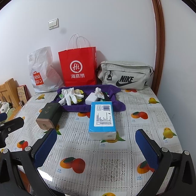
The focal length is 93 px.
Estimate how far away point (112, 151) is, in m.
0.27
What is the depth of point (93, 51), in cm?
51.9
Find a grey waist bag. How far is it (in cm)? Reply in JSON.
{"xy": [124, 75], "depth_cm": 54.2}
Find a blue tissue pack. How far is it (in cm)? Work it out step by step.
Pixel: (102, 119)
Edge pixels: (89, 121), (114, 120)
Apparent span = sqrt((114 - 89)^2 + (121 - 120)^2) = 25 px
Real span ≈ 8.8 cm
Depth = focal length * real span / apparent span = 93 * 8.8 / 25 = 32.7 cm
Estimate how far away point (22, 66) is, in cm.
66.8
